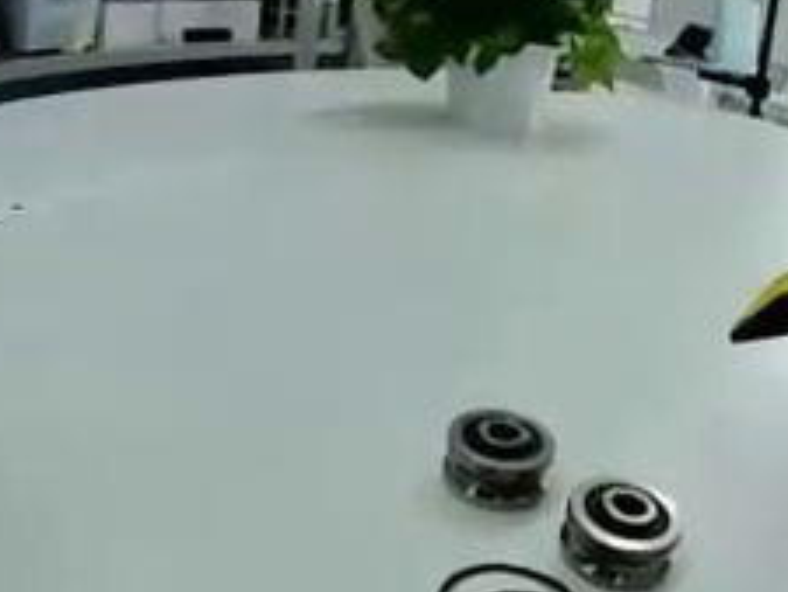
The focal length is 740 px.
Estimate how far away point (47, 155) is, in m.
0.643
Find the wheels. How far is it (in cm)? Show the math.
Position in the image: (502, 457)
Endpoints: (447, 449), (550, 466)
Span in pixels = sqrt((550 - 447)^2 + (466 - 449)^2) = 104 px
Real span ≈ 3.9 cm
Depth = focal length * real span / span in pixels = 740 * 3.9 / 104 = 27.8 cm
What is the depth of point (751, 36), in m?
2.017
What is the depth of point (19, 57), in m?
1.786
